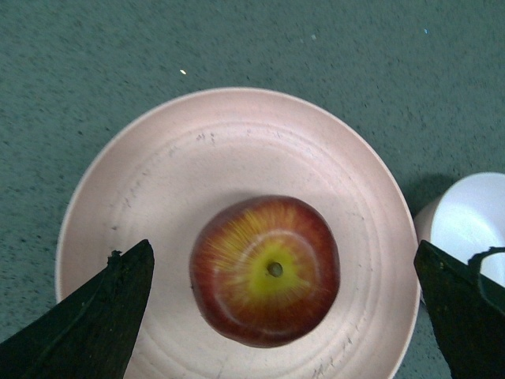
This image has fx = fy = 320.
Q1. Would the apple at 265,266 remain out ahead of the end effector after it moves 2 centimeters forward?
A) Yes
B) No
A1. A) Yes

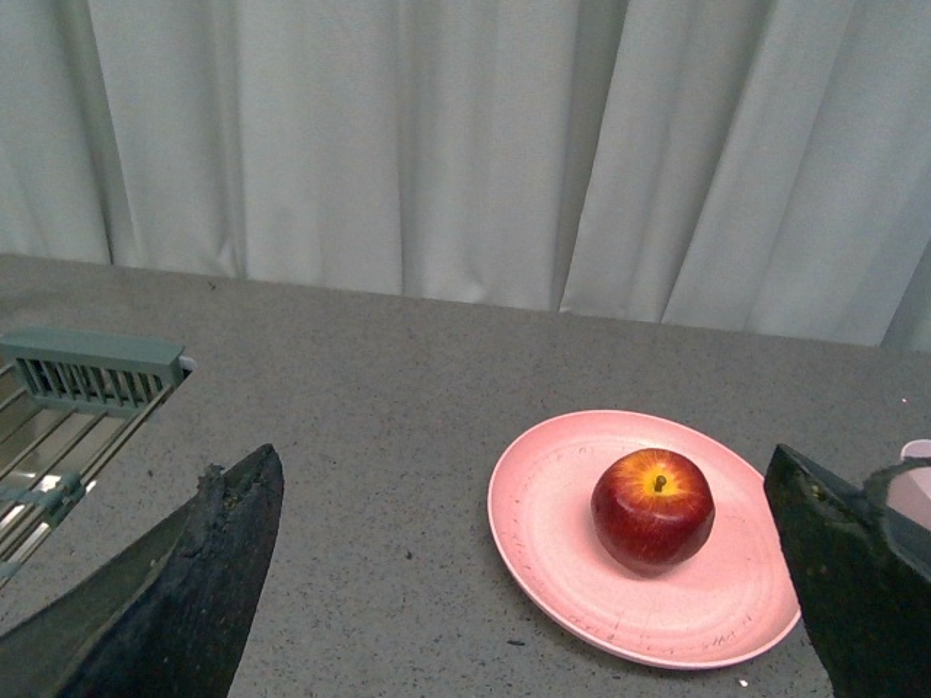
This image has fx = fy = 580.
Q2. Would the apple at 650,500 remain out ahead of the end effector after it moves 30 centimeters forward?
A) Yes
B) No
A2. B) No

